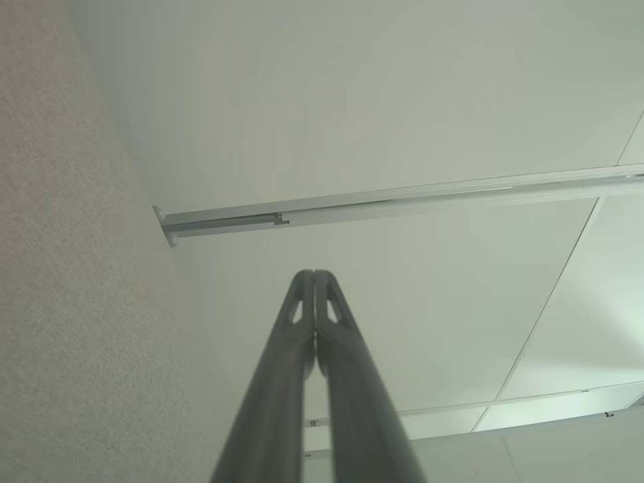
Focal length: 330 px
Operator: Estimate the distance between the camera and point column 506, row 266. (in centimeters)
Robot: approximately 81cm
Operator: Is the separation between point column 550, row 192 and the camera under 150cm?
Robot: yes
Operator: Estimate the camera's range to point column 554, row 35. (in centimeters)
Robot: approximately 53cm
